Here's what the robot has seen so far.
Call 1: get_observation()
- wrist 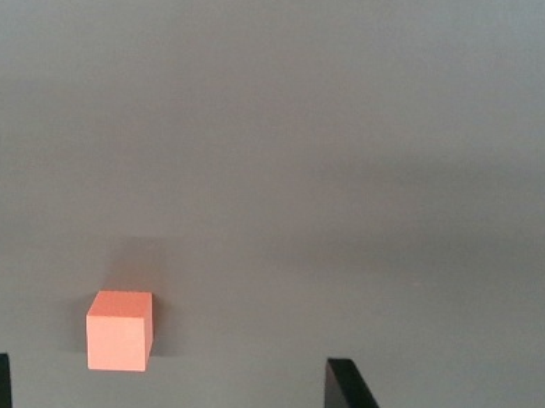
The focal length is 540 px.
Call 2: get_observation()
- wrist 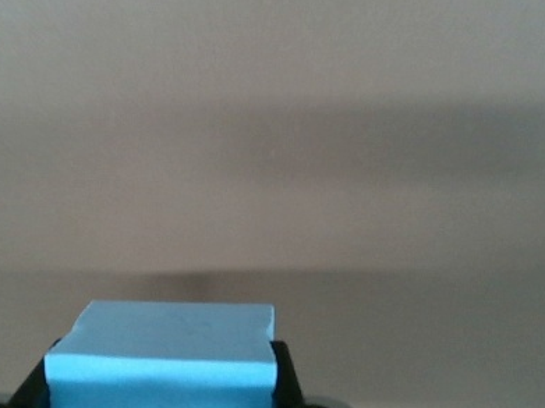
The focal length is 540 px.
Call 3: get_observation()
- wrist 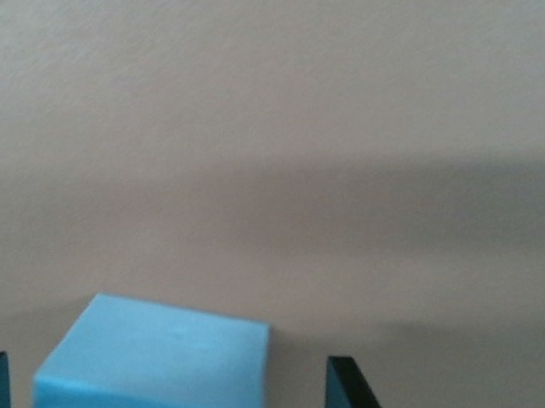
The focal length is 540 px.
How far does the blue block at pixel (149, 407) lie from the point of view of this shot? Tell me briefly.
Somewhere near 5.4 inches.
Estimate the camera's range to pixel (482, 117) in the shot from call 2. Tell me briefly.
8.5 inches, roughly.
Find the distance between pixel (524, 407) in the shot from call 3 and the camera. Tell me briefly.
It's 7.8 inches away.
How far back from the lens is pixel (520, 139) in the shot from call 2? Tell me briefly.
8.7 inches from the camera.
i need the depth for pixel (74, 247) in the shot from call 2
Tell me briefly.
The camera is 8.7 inches from pixel (74, 247) in the shot from call 2.
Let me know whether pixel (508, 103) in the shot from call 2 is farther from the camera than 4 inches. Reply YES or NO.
YES
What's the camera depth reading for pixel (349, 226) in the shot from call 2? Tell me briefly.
Around 8.9 inches.
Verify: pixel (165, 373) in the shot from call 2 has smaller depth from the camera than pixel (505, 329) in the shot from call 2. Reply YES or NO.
YES
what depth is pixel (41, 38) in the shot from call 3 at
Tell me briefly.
Roughly 6.6 inches from the viewpoint.
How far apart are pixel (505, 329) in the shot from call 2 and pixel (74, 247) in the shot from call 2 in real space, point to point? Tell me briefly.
Looks like 7.4 inches.
